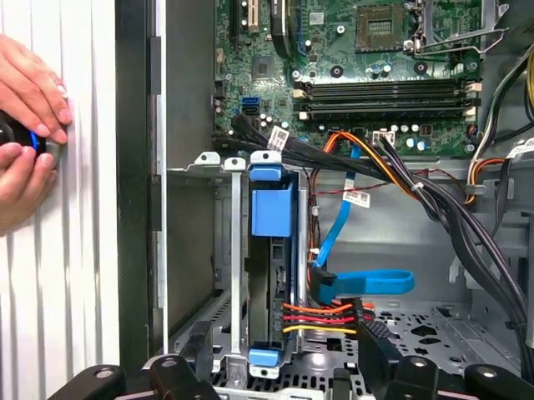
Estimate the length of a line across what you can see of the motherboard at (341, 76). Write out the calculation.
Real size ≈ 24.3 cm
Endpoints: (215, 75), (479, 78)
Size in pixels = sqrt((479 - 215)^2 + (78 - 75)^2) = 264 px
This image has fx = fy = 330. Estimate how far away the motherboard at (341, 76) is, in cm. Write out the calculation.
Depth = focal length * real size / size in pixels = 330 * 24.3 / 264 = 30.4 cm
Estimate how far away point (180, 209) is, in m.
0.26
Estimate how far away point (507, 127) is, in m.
0.29
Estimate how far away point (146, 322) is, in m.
0.18
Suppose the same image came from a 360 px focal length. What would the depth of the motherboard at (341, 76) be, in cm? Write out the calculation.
Depth = focal length * real size / size in pixels = 360 * 24.3 / 264 = 33.1 cm
